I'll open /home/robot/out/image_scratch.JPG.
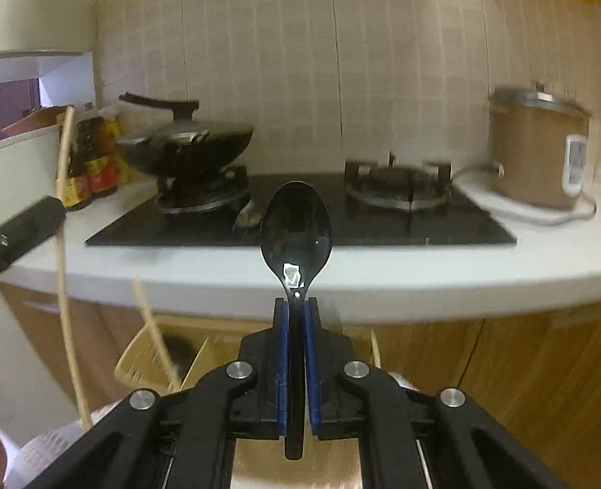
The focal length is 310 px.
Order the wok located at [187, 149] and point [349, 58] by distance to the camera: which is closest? wok located at [187, 149]
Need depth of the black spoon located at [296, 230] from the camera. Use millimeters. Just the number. 129
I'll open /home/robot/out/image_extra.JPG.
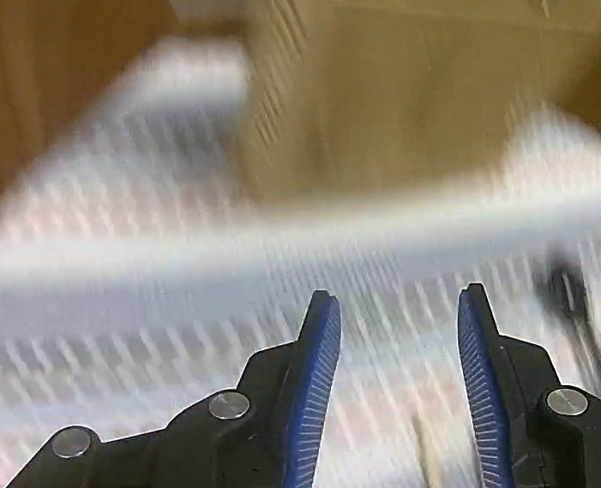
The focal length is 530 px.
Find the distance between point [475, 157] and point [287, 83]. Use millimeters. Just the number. 161
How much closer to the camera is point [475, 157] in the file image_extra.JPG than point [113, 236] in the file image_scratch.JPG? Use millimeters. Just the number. 172
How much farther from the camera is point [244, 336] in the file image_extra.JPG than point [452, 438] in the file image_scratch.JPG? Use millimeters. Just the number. 198
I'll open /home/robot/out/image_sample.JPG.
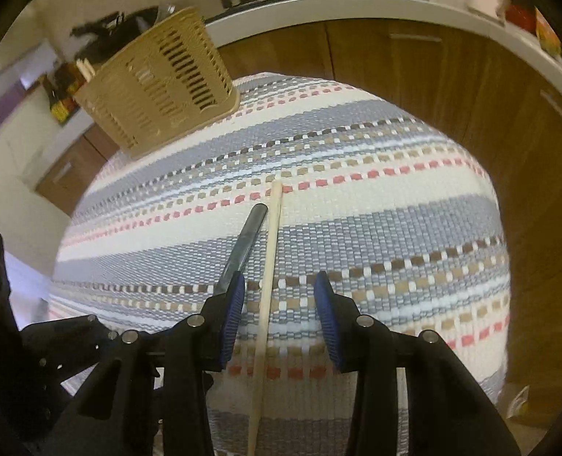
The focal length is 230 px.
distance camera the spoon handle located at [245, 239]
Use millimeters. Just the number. 160
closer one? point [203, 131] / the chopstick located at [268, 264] chopstick located at [268, 264]
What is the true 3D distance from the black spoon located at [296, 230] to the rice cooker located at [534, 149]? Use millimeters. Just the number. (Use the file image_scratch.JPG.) 622
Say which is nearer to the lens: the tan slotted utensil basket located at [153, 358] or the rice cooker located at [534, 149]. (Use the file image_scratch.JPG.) tan slotted utensil basket
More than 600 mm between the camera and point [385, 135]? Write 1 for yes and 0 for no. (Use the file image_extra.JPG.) 0
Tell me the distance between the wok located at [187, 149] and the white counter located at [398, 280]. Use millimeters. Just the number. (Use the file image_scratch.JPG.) 400
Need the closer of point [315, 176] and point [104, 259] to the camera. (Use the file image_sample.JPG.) point [315, 176]
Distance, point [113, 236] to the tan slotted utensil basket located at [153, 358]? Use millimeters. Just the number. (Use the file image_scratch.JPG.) 359
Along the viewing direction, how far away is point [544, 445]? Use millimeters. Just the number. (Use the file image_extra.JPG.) 73
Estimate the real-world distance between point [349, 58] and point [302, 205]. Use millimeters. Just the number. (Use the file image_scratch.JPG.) 796
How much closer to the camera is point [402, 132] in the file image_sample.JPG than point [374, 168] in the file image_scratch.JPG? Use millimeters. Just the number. 441
